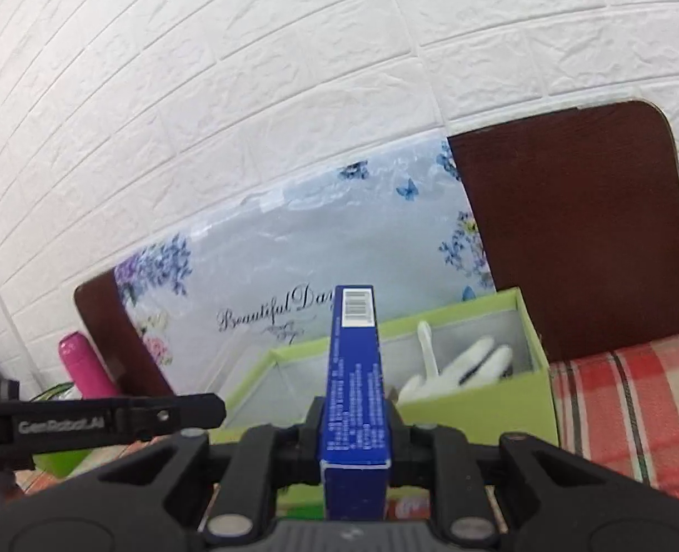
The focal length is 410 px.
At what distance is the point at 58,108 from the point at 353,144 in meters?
0.482

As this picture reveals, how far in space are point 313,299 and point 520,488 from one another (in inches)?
15.13

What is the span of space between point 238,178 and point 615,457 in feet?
1.498

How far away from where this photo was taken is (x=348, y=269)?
16.54 inches

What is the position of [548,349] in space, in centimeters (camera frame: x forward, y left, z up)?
(38.2, -21.5, -7.3)

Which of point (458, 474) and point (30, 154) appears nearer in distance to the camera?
point (458, 474)

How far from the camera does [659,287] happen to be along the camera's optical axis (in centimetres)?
31.6

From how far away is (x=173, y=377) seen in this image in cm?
57.6

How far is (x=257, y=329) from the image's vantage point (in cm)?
48.7

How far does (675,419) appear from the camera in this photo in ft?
0.763

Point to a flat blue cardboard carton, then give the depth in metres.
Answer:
(355, 391), 0.115 metres

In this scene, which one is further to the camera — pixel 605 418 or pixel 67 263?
pixel 67 263

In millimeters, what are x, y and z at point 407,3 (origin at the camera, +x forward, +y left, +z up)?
(327, -61, 260)

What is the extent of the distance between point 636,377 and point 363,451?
0.334 metres

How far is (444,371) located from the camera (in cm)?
35.7

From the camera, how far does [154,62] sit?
1.392 feet

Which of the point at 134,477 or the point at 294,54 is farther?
the point at 294,54

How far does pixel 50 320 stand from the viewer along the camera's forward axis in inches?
27.62
